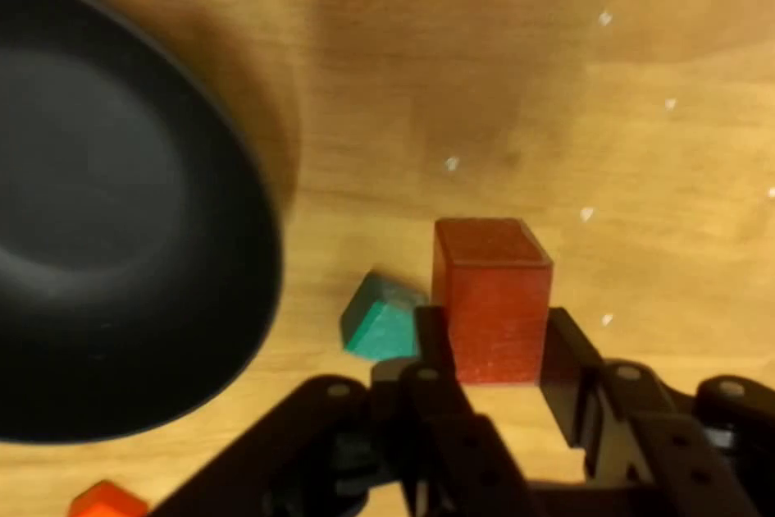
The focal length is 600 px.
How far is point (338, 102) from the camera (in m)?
0.24
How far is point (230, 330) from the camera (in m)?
0.23
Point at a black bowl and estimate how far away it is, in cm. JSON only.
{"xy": [74, 236], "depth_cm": 25.1}
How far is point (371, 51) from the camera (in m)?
0.23
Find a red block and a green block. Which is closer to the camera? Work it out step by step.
Red block: pixel (493, 265), depth ≈ 15.5 cm
Green block: pixel (376, 325), depth ≈ 27.4 cm
Depths: 15.5 < 27.4
Closer to the camera: red block
